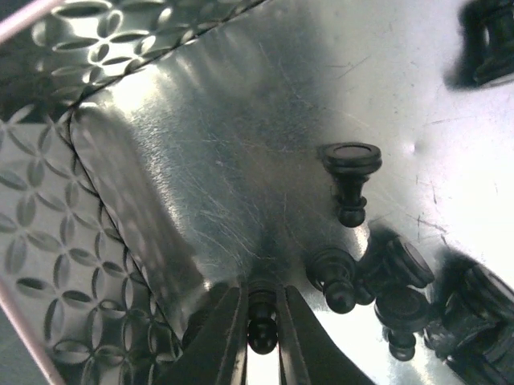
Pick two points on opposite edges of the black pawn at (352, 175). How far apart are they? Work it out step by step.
True span ≈ 2.5 cm
Edges: (352, 143), (352, 227)
Span in pixels = 227 − 143 = 84 px
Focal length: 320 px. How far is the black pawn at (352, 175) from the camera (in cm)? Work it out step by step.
Distance from the camera = focal length × true span ÷ span in pixels = 320 × 2.5 ÷ 84 = 9.5 cm
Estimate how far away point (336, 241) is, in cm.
10.2
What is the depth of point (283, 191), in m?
0.10
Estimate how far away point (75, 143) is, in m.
0.10
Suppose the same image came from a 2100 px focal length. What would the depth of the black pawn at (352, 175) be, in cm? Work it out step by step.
Distance from the camera = focal length × true span ÷ span in pixels = 2100 × 2.5 ÷ 84 = 62.5 cm
